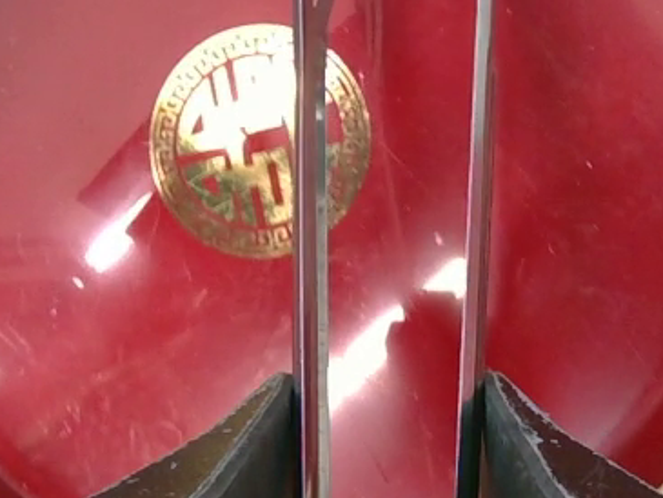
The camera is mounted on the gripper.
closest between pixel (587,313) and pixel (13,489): Pixel (587,313)
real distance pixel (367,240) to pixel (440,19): 7 centimetres
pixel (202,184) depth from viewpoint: 23 centimetres
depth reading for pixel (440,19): 21 centimetres
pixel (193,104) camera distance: 23 centimetres
